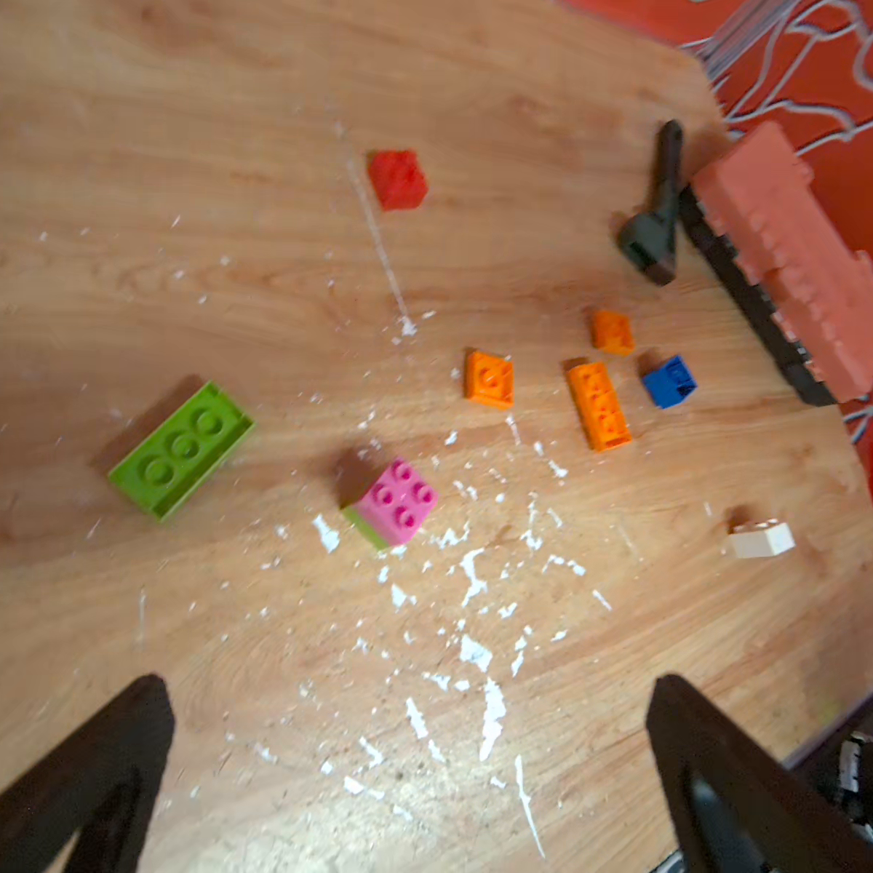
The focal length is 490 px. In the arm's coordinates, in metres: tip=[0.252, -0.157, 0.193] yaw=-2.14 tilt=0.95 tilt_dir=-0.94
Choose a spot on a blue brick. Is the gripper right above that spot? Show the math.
Blue brick: at (669, 382)
Where the gripper would land: (249, 664)
Error right in the image ≈ 0.311 m
Error up in the image ≈ 0.193 m
Image right, in the arm's axes = (cos(yaw), sin(yaw)) = (cos(-2.14), sin(-2.14)) = (-0.539, -0.842)
Image up, in the arm's axes = (-sin(yaw), cos(yaw)) = (0.842, -0.539)
Move = error right × image right + error up × image up = 0.311 × (-0.539, -0.842) + 0.193 × (0.842, -0.539) = (-0.005, -0.366) m
New position = tip + move = (0.252, -0.157) + (-0.005, -0.366) = (0.247, -0.523) m
Length of the move = √((-0.005)² + (-0.366)²) = 0.366 m
Lined up (within 0.02 m)? 0.366 ≥ 0.02, so no
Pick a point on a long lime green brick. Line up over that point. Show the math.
Long lime green brick: at (181, 451)
Where the gripper would land: (249, 664)
Error right in the image ≈ -0.046 m
Error up in the image ≈ 0.092 m
Image right, in the arm's axes = (cos(yaw), sin(yaw)) = (cos(-2.14), sin(-2.14)) = (-0.539, -0.842)
Image up, in the arm's axes = (-sin(yaw), cos(yaw)) = (0.842, -0.539)
Move = error right × image right + error up × image up = -0.046 × (-0.539, -0.842) + 0.092 × (0.842, -0.539) = (0.102, -0.011) m
New position = tip + move = (0.252, -0.157) + (0.102, -0.011) = (0.354, -0.168) m
Length of the move = √(0.102² + (-0.011)²) = 0.103 m
Lined up already (within 0.02 m)? 0.103 ≥ 0.02, so no
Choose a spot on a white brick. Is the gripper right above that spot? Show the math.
White brick: at (762, 539)
Where the gripper would land: (249, 664)
Error right in the image ≈ 0.390 m
Error up in the image ≈ 0.079 m
Image right, in the arm's axes = (cos(yaw), sin(yaw)) = (cos(-2.14), sin(-2.14)) = (-0.539, -0.842)
Image up, in the arm's axes = (-sin(yaw), cos(yaw)) = (0.842, -0.539)
Move = error right × image right + error up × image up = 0.390 × (-0.539, -0.842) + 0.079 × (0.842, -0.539) = (-0.144, -0.371) m
New position = tip + move = (0.252, -0.157) + (-0.144, -0.371) = (0.108, -0.528) m
Length of the move = √((-0.144)² + (-0.371)²) = 0.398 m
Lined up (within 0.02 m)? 0.398 ≥ 0.02, so no
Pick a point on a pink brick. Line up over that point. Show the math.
Pink brick: at (396, 500)
Where the gripper would land: (249, 664)
Error right in the image ≈ 0.058 m
Error up in the image ≈ 0.073 m
Image right, in the arm's axes = (cos(yaw), sin(yaw)) = (cos(-2.14), sin(-2.14)) = (-0.539, -0.842)
Image up, in the arm's axes = (-sin(yaw), cos(yaw)) = (0.842, -0.539)
Move = error right × image right + error up × image up = 0.058 × (-0.539, -0.842) + 0.073 × (0.842, -0.539) = (0.030, -0.088) m
New position = tip + move = (0.252, -0.157) + (0.030, -0.088) = (0.282, -0.245) m
Length of the move = √(0.030² + (-0.088)²) = 0.093 m
Lined up already (within 0.02 m)? 0.093 ≥ 0.02, so no
